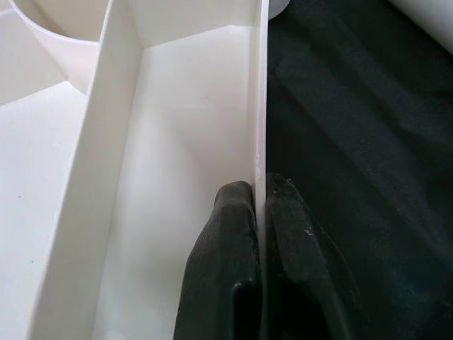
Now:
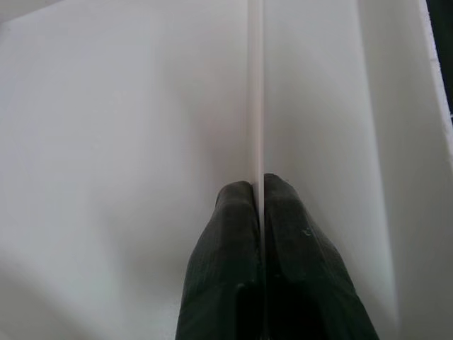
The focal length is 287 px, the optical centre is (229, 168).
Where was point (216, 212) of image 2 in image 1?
on the gripper
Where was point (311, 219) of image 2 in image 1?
on the gripper
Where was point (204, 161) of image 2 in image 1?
[83, 279]
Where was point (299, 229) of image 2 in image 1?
on the gripper
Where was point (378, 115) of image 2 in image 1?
hidden
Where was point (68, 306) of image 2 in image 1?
out of view
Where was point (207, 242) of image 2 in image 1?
on the gripper
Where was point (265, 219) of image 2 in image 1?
on the gripper
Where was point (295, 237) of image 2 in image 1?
on the gripper
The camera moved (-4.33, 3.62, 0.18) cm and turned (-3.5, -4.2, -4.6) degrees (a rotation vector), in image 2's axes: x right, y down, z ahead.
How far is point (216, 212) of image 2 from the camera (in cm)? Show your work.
Same point in image 1: it moves with the camera, so can't triangulate
Estimated depth ~ 7.4 cm
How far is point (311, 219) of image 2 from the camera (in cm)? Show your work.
Same point in image 1: it moves with the camera, so can't triangulate
Estimated depth ~ 7.0 cm
